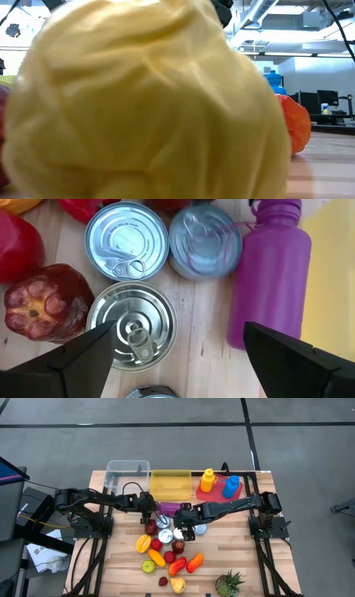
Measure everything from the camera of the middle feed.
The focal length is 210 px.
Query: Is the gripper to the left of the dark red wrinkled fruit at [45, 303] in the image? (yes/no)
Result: No.
